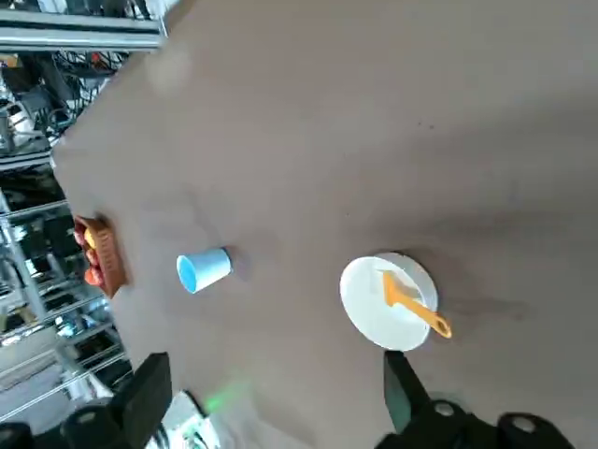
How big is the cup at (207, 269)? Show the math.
Physical size ≈ 10.4 cm
Edges: (179, 275), (231, 265)
Apparent size = √((231 − 179)² + (275 − 265)²) = 53 px
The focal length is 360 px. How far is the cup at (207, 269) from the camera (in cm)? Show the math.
Distance = focal length × physical size ÷ apparent size = 360 × 10.4 ÷ 53 = 70.6 cm
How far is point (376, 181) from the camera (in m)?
0.433
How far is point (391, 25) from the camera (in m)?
0.364
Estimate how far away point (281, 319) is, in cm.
66.5
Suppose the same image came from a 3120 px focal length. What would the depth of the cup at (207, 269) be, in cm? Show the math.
Distance = focal length × physical size ÷ apparent size = 3120 × 10.4 ÷ 53 = 612.2 cm
